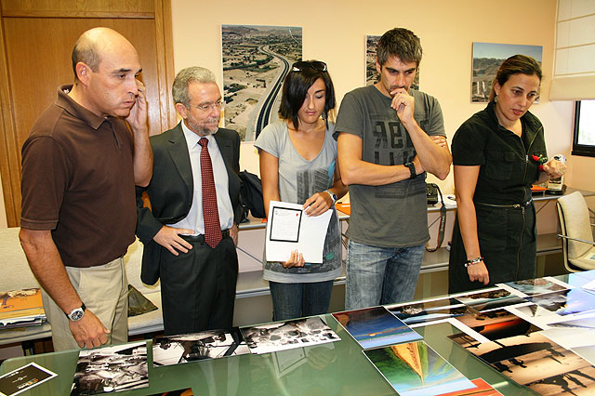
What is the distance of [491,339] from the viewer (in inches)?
53.4

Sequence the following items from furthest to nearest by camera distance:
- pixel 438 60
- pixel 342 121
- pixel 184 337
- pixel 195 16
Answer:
pixel 438 60 > pixel 195 16 > pixel 342 121 > pixel 184 337

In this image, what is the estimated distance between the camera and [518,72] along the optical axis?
2.06 m

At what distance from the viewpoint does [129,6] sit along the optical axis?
3324 millimetres

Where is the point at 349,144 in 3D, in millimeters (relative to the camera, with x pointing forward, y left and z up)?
(1922, -218, 226)

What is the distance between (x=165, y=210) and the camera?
197 cm

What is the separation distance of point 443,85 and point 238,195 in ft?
9.40

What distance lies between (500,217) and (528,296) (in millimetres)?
518

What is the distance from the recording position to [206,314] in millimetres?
2029

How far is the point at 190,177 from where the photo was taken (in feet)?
6.32

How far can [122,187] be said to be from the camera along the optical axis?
5.57 ft

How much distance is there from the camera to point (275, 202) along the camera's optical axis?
6.48ft

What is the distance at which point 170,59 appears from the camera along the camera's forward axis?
11.2 ft

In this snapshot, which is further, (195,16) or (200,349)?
(195,16)

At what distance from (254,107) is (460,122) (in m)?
2.04

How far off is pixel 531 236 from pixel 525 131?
51 centimetres

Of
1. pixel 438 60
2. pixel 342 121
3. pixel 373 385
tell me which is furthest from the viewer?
pixel 438 60

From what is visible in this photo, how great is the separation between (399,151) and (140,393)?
4.44ft

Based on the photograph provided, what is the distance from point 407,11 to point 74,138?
332 centimetres

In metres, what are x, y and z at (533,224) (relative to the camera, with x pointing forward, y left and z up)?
(2.18, -1.13, -0.13)

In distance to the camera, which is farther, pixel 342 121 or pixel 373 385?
pixel 342 121

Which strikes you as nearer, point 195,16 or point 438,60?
point 195,16

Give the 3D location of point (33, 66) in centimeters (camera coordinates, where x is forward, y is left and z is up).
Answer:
(325, 189, 94)
